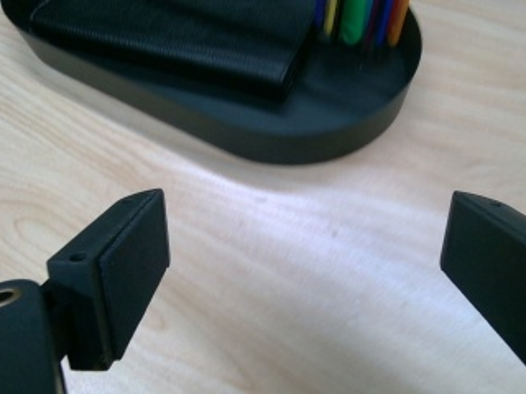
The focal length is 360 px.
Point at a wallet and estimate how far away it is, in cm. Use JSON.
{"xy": [229, 43], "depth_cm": 22.1}
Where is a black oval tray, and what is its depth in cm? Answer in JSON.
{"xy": [341, 107], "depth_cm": 21.8}
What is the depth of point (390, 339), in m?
0.156
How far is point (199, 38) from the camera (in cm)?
22.6
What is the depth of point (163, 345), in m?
0.157
